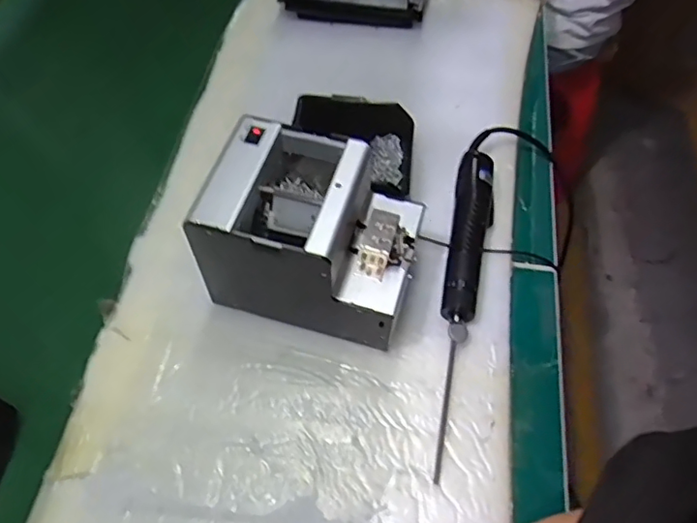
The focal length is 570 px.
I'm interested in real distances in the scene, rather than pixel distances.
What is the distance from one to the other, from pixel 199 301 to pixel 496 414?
0.30m

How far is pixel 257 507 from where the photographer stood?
465mm

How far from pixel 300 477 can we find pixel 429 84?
53.7cm

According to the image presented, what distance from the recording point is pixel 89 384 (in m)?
0.52

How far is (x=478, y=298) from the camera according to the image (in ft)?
1.81

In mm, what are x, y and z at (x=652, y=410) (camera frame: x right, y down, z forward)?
(696, 340, 1307)

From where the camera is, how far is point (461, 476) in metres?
0.48

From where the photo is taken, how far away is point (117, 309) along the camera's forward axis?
1.833 ft

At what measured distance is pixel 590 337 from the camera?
1349 millimetres

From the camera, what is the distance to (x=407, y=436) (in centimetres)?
49.8

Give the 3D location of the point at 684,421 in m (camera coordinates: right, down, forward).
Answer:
(0.721, 0.344, 1.225)

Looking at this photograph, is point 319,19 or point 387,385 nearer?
point 387,385

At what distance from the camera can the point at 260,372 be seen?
0.52 m

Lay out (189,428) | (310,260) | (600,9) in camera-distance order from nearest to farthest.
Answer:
1. (310,260)
2. (189,428)
3. (600,9)

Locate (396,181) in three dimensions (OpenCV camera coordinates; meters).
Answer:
(0.051, -0.085, 0.606)

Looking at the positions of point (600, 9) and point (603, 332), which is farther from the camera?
point (603, 332)

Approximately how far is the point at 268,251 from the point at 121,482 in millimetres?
235

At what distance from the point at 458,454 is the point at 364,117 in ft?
1.24

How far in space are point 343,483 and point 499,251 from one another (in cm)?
28.5

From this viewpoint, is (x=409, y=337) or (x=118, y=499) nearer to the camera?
(x=118, y=499)

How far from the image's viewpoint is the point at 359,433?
498 mm

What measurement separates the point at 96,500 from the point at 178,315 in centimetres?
17.5

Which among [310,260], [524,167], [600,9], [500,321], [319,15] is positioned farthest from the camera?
[600,9]
